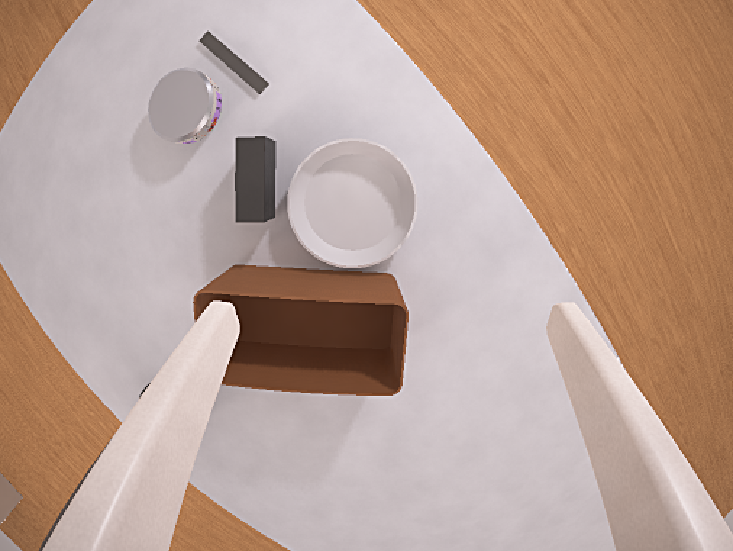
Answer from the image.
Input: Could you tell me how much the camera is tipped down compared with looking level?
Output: 75°
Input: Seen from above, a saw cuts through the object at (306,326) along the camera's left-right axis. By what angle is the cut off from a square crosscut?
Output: 82°
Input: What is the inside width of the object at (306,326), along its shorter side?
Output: 9.5cm
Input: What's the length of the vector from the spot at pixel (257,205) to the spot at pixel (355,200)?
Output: 11.0cm
